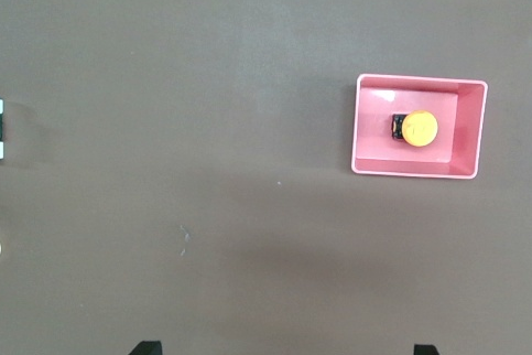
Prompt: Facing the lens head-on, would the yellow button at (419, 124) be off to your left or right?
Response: Left.

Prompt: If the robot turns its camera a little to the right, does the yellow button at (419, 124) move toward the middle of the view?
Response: Yes.

